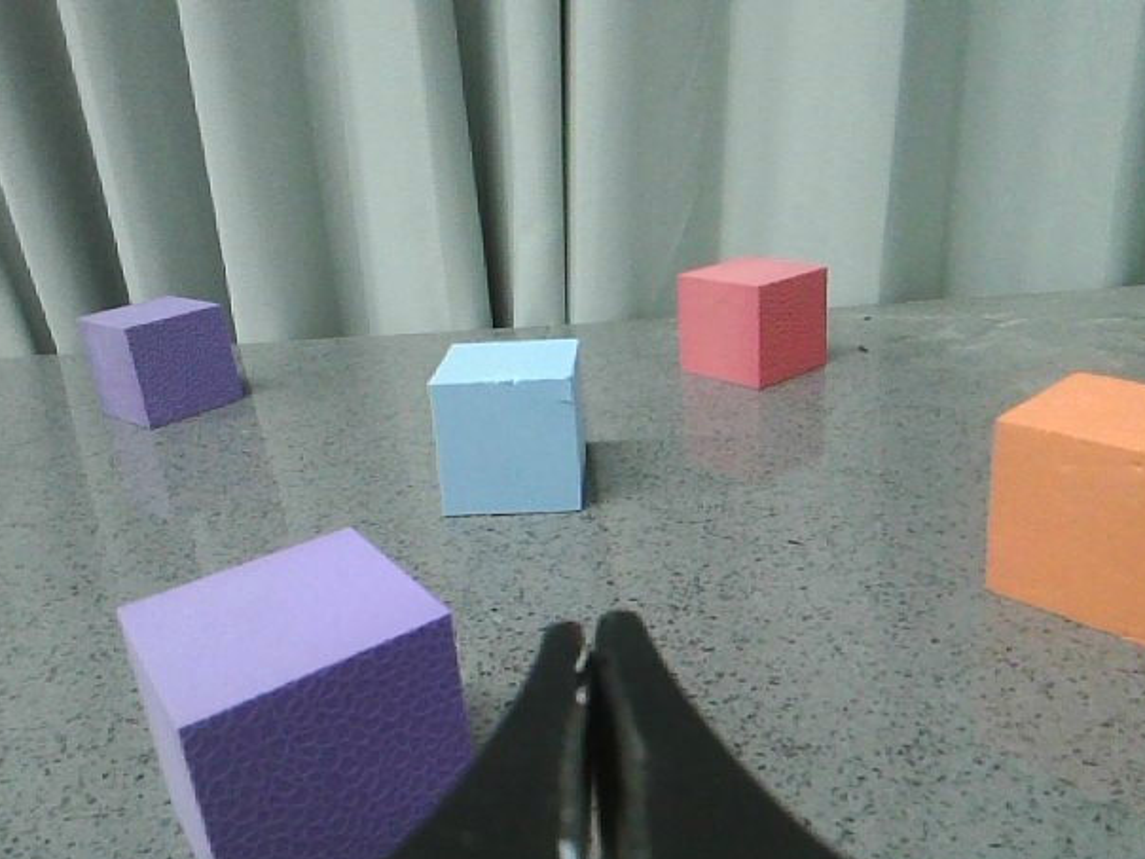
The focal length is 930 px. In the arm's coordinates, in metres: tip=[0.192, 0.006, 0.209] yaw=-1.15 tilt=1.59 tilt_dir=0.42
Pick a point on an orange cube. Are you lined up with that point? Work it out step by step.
Orange cube: at (1100, 509)
Where the gripper would land, going straight down: below the image
Error right in the image: about 0.143 m
Error up in the image: about 0.158 m
Image right, in the arm's axes = (cos(yaw), sin(yaw)) = (cos(-1.15), sin(-1.15)) = (0.408, -0.913)
Image up, in the arm's axes = (-sin(yaw), cos(yaw)) = (0.913, 0.408)
Move = error right * image right + error up * image up = 0.143 * (0.408, -0.913) + 0.158 * (0.913, 0.408) = (0.203, -0.066) m
Target = tip + move = (0.192, 0.006) + (0.203, -0.066) = (0.395, -0.060) m
Distance to move = sqrt(0.203^2 + (-0.066)^2) = 0.213 m
Lined up (within 0.02 m)? 0.213 >= 0.02, so no
